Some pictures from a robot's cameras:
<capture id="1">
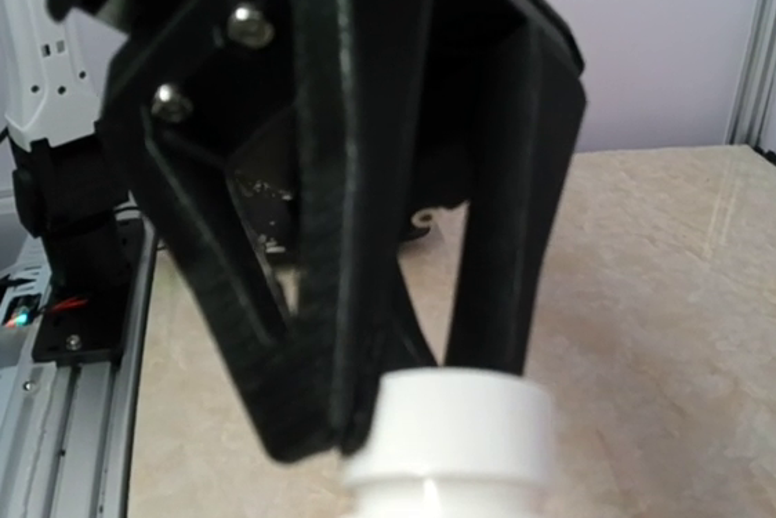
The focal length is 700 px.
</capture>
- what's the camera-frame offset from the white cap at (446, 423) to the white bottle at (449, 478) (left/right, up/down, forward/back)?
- 0.0 inches to the right, then 0.2 inches down, then 0.1 inches back
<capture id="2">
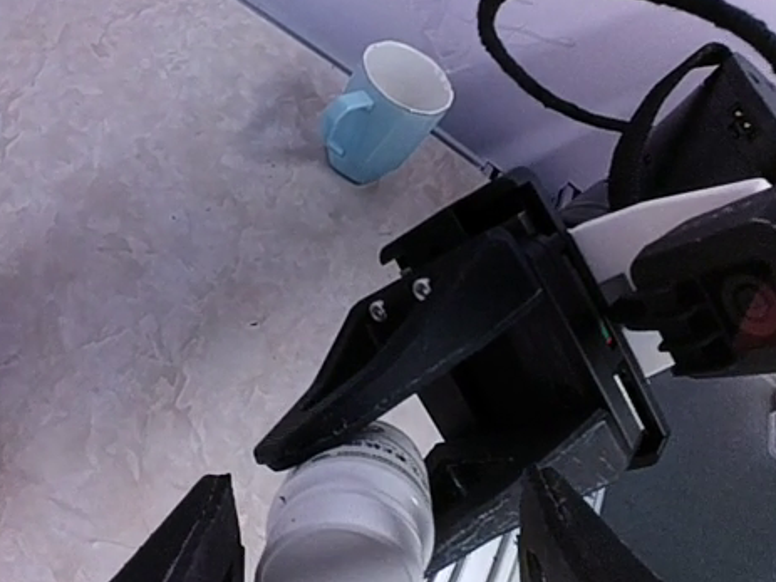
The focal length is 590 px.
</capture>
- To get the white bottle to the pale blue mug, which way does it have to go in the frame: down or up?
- up
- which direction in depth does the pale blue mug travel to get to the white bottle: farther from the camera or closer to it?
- closer
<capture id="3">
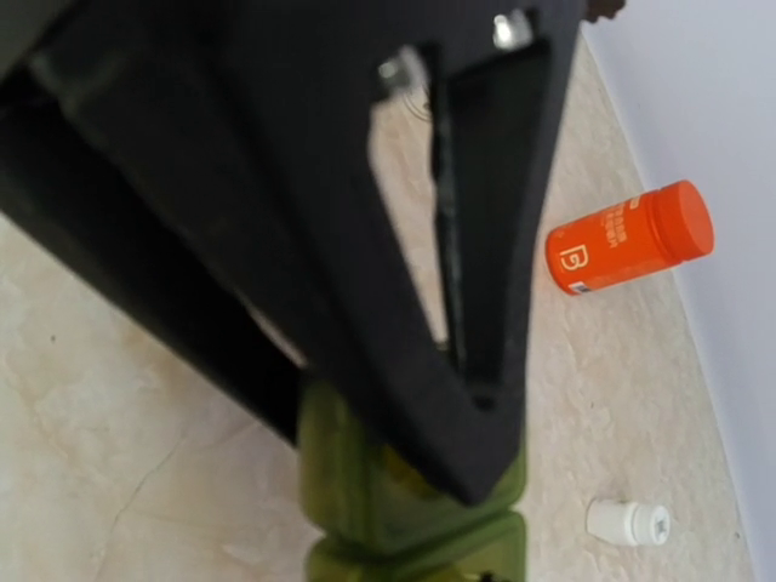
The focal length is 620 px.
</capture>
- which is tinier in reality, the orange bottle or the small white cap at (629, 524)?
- the small white cap
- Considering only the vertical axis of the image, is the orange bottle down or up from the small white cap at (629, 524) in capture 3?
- up
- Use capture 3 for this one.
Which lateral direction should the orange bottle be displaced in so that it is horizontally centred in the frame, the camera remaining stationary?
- left
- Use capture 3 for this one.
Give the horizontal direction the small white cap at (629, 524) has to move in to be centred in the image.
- left
